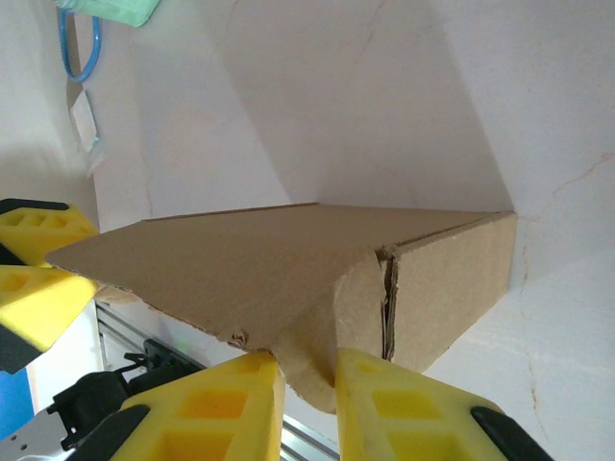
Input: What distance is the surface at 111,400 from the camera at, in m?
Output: About 0.437m
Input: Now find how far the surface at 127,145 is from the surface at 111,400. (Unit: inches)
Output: About 13.3in
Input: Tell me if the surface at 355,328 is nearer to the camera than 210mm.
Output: Yep
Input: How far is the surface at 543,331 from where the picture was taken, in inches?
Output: About 8.6in
